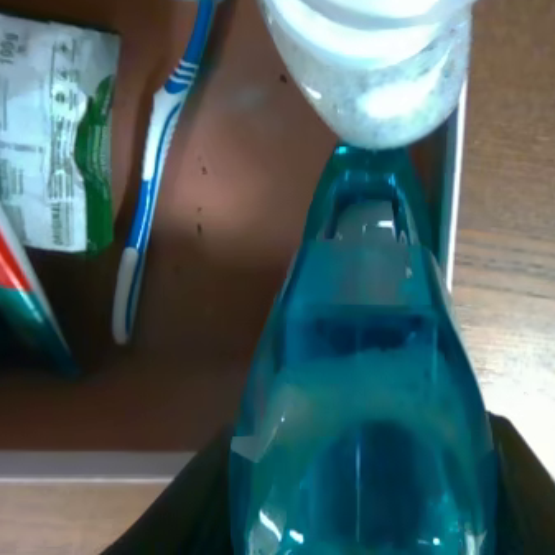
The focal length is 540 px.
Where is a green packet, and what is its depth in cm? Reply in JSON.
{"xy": [30, 66], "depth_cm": 18.6}
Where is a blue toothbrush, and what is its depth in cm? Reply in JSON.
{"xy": [168, 99], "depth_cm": 21.4}
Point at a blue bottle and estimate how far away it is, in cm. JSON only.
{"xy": [363, 458], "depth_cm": 6.0}
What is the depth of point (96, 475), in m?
0.178
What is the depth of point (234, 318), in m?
0.254
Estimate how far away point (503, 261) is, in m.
0.252
